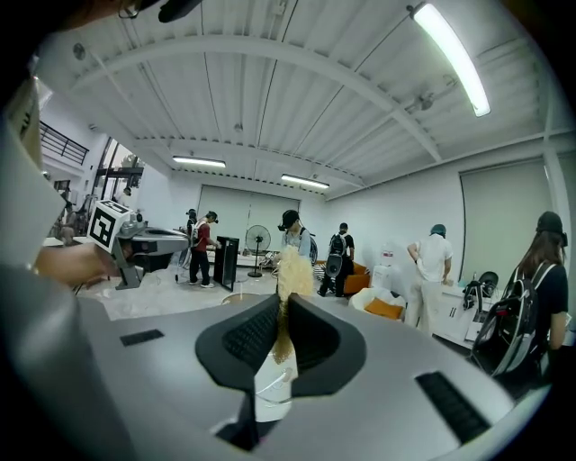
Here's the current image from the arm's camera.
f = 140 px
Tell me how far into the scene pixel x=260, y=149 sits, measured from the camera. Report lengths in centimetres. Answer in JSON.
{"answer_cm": 245.6}
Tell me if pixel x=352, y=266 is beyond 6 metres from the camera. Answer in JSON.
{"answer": false}
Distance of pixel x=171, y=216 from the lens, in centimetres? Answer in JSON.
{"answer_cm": 373.5}
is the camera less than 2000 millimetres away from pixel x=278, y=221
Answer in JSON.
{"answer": false}
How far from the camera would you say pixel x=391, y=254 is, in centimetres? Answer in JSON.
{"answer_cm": 222.0}
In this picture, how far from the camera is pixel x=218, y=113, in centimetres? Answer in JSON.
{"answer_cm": 152.2}
